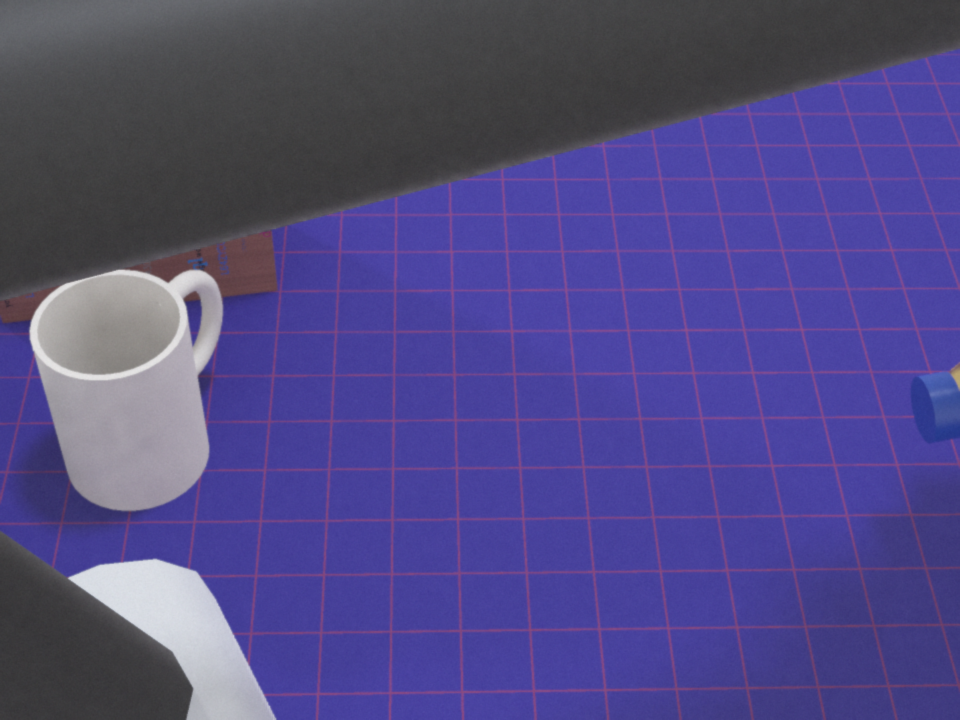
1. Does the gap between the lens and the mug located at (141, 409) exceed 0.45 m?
Yes
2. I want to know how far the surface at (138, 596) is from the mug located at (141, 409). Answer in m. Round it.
0.18
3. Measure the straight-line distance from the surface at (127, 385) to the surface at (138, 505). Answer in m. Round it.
0.08
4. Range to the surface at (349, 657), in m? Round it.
0.67
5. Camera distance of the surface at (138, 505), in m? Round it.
0.72
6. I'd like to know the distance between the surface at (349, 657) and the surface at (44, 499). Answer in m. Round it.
0.17
